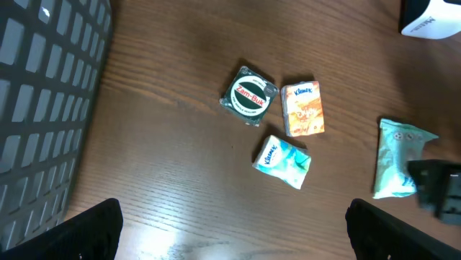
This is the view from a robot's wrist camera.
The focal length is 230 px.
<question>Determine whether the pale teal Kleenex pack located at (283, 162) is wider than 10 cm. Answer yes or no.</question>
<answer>No</answer>
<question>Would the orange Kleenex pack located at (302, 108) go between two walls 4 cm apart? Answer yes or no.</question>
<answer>No</answer>
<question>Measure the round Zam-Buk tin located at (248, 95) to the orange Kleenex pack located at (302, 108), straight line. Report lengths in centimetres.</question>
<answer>7.9 cm</answer>
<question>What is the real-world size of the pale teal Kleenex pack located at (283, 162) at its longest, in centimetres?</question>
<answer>7.4 cm</answer>
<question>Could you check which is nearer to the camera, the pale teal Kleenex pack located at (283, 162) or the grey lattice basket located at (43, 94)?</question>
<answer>The grey lattice basket</answer>
